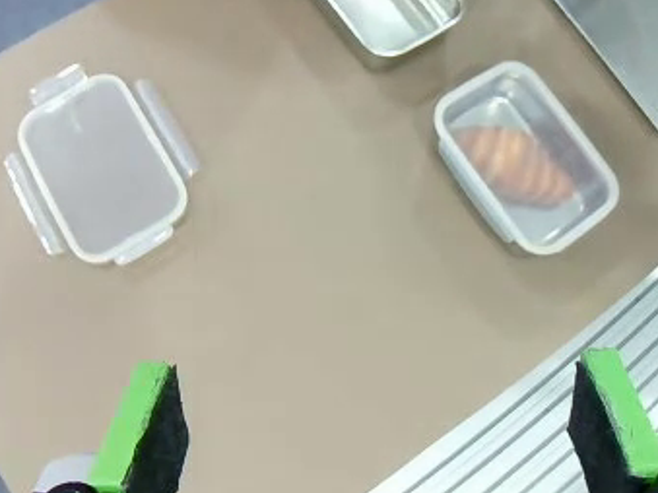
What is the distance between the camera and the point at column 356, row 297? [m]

0.688 meters

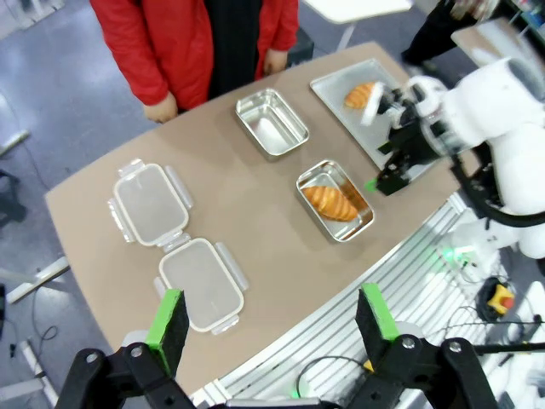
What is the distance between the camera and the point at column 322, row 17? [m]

2.304 meters

